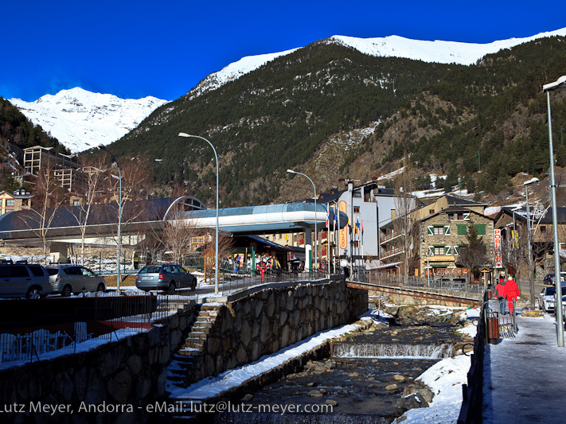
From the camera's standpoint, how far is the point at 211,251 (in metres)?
47.0

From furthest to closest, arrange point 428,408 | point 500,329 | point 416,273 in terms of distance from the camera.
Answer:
point 416,273 → point 500,329 → point 428,408

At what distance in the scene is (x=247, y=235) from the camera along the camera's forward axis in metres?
57.2

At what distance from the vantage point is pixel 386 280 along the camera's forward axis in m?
44.9

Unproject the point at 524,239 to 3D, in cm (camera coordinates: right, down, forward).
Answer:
(2405, 278, 5621)

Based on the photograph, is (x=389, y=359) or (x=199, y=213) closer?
(x=389, y=359)

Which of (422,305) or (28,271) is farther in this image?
(422,305)

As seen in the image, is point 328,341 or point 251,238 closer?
point 328,341

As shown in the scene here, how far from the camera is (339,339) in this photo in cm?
3560

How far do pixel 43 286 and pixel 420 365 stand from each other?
60.3ft

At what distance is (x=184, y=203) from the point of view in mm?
61406

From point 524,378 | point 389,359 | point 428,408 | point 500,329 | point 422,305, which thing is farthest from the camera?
point 422,305

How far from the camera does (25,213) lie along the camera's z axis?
67112mm

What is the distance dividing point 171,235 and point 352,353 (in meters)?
24.8

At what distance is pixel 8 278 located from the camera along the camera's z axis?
23377mm

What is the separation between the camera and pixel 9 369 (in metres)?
10.1

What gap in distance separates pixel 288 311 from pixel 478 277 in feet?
146

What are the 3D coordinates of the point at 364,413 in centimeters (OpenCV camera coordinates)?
(278, 689, 1931)

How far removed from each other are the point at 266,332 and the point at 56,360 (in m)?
16.8

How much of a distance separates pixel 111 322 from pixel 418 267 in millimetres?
60725

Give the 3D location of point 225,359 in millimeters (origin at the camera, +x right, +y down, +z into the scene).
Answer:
(-2259, 5808, 22294)

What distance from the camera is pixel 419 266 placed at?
71340 mm

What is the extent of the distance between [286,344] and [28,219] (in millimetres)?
47115
